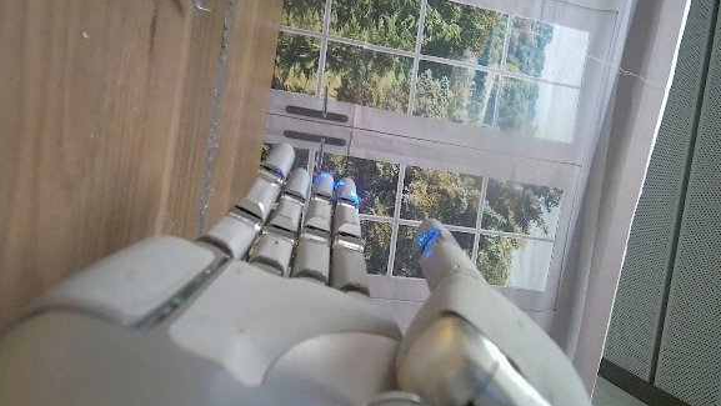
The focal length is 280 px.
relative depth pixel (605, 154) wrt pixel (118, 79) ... 51.9 centimeters
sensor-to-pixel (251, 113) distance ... 44.5 centimeters
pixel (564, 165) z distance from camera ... 66.7 centimeters
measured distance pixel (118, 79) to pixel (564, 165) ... 79.7 centimeters
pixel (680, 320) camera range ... 104.3 centimeters
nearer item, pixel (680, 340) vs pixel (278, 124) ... pixel (278, 124)
